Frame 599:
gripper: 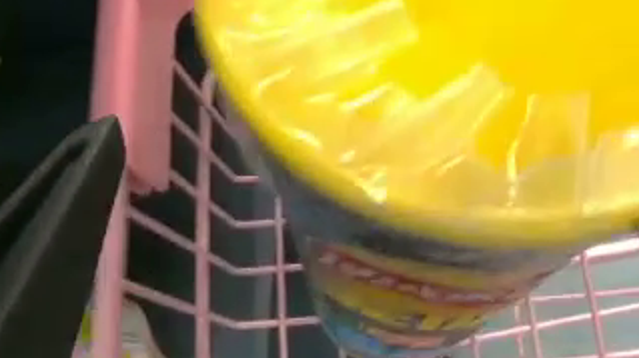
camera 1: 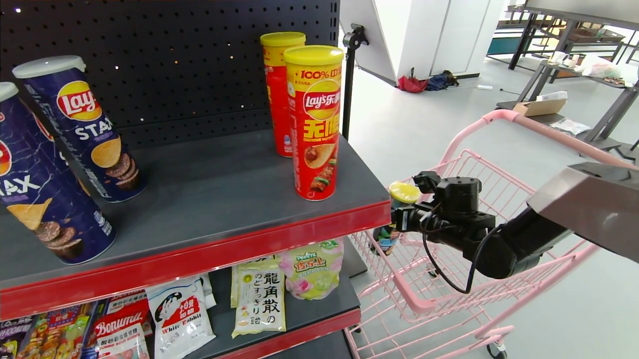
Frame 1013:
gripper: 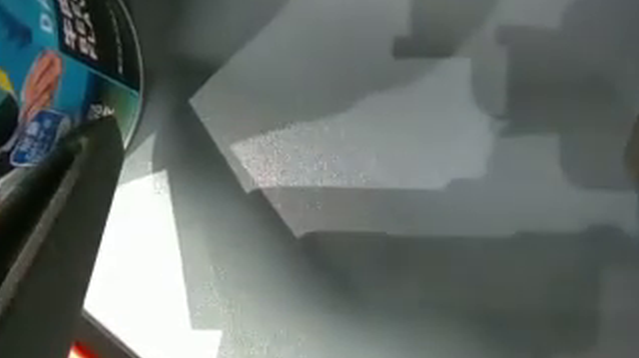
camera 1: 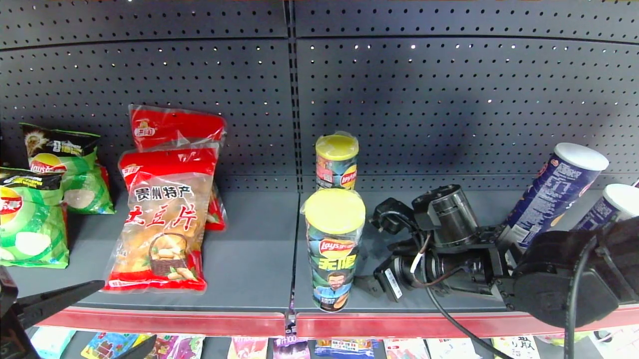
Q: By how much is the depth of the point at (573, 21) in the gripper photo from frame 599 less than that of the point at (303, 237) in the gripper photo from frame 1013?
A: 7.7 cm
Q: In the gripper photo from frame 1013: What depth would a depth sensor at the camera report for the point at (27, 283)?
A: Roughly 8.8 cm
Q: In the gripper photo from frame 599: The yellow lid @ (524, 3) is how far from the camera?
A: Roughly 7.6 cm
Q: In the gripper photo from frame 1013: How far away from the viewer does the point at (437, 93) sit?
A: Roughly 14.7 cm
